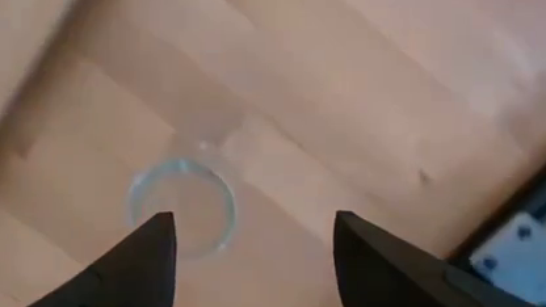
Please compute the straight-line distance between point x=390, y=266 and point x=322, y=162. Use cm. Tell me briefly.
~23 centimeters
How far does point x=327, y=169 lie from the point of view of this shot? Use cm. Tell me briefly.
I'd estimate 32 centimeters.
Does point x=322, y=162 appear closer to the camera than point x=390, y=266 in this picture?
no
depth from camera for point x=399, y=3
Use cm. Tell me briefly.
Roughly 29 centimeters.
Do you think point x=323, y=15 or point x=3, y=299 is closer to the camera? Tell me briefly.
The closer one is point x=323, y=15.
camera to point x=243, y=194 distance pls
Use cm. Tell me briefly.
About 32 centimeters from the camera.
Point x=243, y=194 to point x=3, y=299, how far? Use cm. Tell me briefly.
Close to 24 centimeters.
